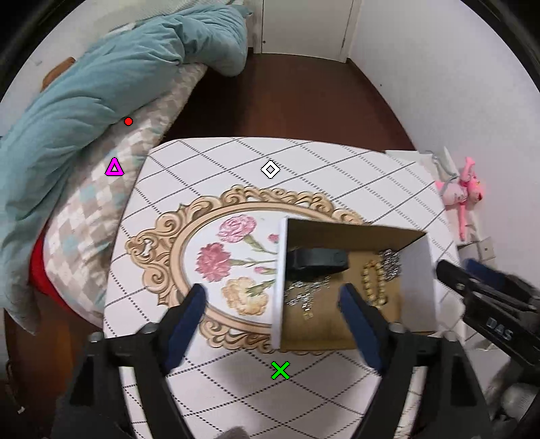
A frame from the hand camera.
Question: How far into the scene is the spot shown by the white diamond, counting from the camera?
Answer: About 30.6 centimeters

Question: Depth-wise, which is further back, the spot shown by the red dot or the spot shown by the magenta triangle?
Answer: The spot shown by the red dot

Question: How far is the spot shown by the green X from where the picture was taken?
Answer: About 19.7 centimeters

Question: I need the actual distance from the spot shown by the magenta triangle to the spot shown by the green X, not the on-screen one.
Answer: About 40.9 centimeters

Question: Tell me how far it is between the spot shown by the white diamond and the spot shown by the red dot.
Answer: About 33.7 centimeters

